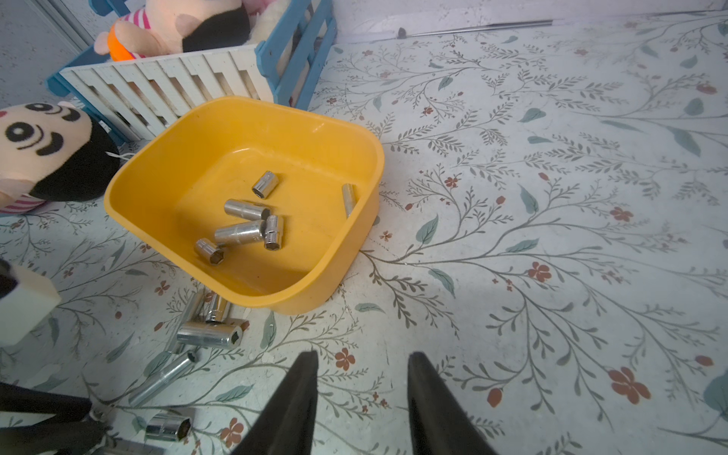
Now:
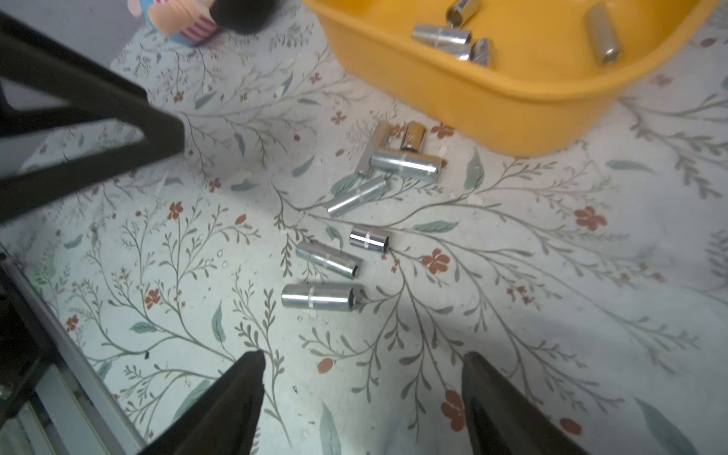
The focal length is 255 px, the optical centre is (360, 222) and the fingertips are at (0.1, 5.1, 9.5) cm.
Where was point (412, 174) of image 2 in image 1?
[213, 345]
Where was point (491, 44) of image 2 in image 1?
[280, 218]
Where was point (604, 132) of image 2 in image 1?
[355, 280]
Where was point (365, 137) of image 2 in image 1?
[184, 306]
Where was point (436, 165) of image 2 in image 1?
[231, 334]
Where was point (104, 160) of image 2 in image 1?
out of view
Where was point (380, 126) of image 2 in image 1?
[197, 294]
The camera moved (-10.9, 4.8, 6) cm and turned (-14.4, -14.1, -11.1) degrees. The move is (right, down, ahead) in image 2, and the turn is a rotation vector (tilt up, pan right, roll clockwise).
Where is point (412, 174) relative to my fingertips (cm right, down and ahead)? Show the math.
Same point in image 1: (213, 345)
Lens distortion: small
Without the rotation = (213, 345) rotated by (14.4, 14.1, 11.1) degrees = (283, 246)
Disparity in x = 283 − 412 = -129 px
Pixels from centre = 283 − 360 = -77 px
Depth = (focal length × move right − pixels from centre × move ahead) ÷ disparity = (255 × (-10.9) − (-77) × 6) ÷ (-129) = (-2779.5 − (-462)) ÷ (-129) = -2317.5 ÷ (-129) = 18.0 cm
Right of the camera ≈ 3.7 cm
Down from the camera ≈ -3.2 cm
From the fingertips = (right, down, depth) − fingertips = (3.7, -3.2, 18.0) − (0.1, 5.1, 9.5) = (3.6, -8.3, 8.5) cm
Would the fingertips close on that exact spot? no
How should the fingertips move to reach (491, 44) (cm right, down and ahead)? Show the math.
Same point in image 1: (280, 218)
Lens distortion: small
Without the rotation = (280, 218) rotated by (14.4, 14.1, 11.1) degrees = (352, 144)
Disparity in x = 352 − 491 = -139 px
Pixels from centre = 352 − 360 = -8 px
Depth = (focal length × move right − pixels from centre × move ahead) ÷ disparity = (255 × (-10.9) − (-8) × 6) ÷ (-139) = (-2779.5 − (-48)) ÷ (-139) = -2731.5 ÷ (-139) = 19.7 cm
Right of the camera ≈ 10.2 cm
Down from the camera ≈ -12.9 cm
From the fingertips = (right, down, depth) − fingertips = (10.2, -12.9, 19.7) − (0.1, 5.1, 9.5) = (10.1, -18.0, 10.2) cm
Would the fingertips close on that exact spot? no
